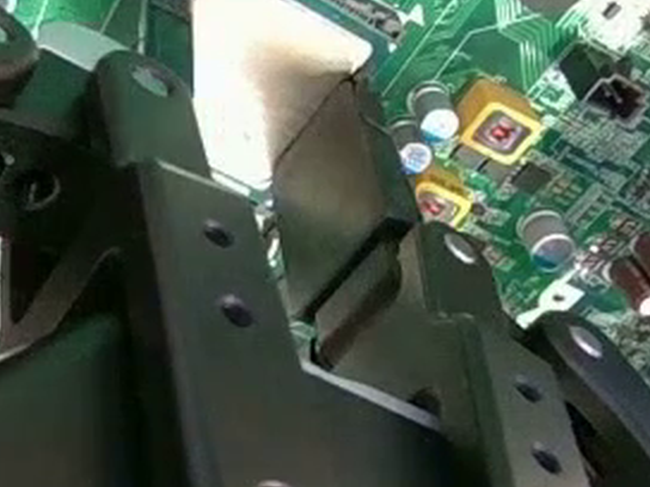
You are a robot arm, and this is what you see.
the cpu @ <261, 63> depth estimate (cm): 15.3
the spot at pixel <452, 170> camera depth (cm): 17.7
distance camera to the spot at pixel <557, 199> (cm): 18.5
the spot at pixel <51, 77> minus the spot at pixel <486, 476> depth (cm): 2.6
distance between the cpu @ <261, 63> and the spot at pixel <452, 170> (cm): 4.3
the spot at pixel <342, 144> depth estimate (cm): 15.1
